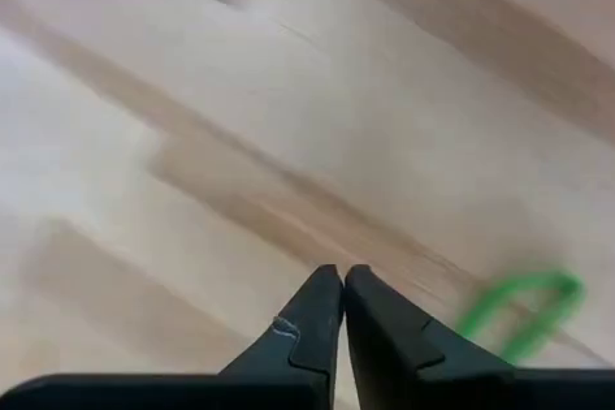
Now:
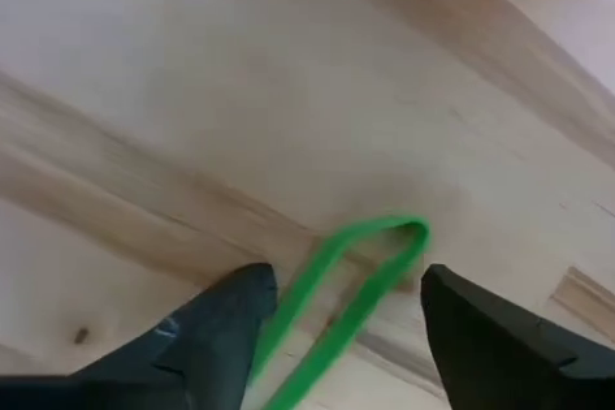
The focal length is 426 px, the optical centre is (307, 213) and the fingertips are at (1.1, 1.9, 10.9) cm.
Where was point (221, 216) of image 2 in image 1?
[409, 263]
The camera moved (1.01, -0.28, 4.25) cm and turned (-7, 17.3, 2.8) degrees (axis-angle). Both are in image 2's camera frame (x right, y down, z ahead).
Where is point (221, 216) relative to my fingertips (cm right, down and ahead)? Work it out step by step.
In image 1: (409, 263)
Lens distortion: small
Without the rotation = (409, 263) rotated by (7, -17.3, -2.8) degrees = (279, 208)
Shift in x = 279 - 221 = 58 px
Pixels from centre = 279 - 307 = -28 px
Depth = (focal length * move right - pixels from centre * move ahead) / shift = (426 * 1.01 - (-28) * 4.25) / 58 = (430.26 - (-119)) / 58 = 549.26 / 58 = 9.5 cm
Right of the camera = (x - centre x) * depth / focal length = (221 - 307) * 9.5 / 426 = -1.9 cm
Down from the camera = (y - centre y) * depth / focal length = (216 - 213) * 9.5 / 426 = 0.1 cm
Offset = (right, down, depth) - fingertips = (-1.9, 0.1, 9.5) - (1.1, 1.9, 10.9) = (-3.0, -1.8, -1.4) cm
Between the fingers? no
